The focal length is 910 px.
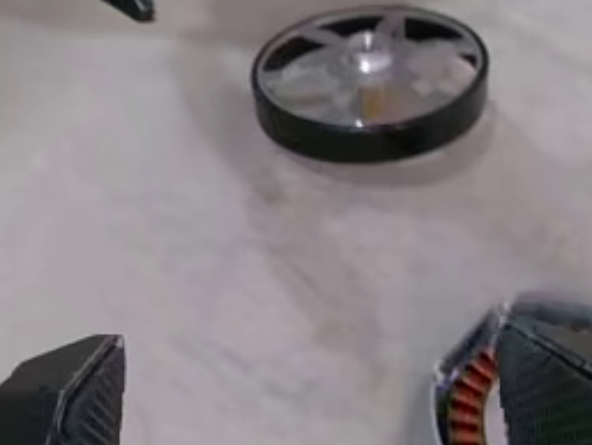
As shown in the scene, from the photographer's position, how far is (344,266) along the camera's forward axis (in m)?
0.299

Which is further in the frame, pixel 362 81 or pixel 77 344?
pixel 362 81

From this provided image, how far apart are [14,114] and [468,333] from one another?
17.5 cm

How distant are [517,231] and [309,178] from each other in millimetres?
74

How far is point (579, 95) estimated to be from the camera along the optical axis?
1.233ft

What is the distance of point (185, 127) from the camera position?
33.1 centimetres

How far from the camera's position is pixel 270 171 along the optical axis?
12.72 inches

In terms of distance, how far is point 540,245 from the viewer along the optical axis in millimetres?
317

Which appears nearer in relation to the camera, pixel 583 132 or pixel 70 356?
pixel 70 356

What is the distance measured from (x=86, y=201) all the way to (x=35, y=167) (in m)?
0.024

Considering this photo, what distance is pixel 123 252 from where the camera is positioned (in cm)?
28.9

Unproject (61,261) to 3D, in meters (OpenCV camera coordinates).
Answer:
(-0.074, 0.013, 0.283)

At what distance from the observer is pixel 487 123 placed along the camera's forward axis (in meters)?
0.357

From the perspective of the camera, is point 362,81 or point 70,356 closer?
point 70,356

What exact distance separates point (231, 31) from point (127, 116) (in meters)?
0.066

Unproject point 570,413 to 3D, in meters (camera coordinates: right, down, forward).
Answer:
(0.026, 0.018, 0.086)

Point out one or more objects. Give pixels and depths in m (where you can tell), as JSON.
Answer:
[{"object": "spoked rotor", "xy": [369, 81], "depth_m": 0.335}, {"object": "housing", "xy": [494, 439]}]

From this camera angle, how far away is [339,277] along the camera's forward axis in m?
0.296
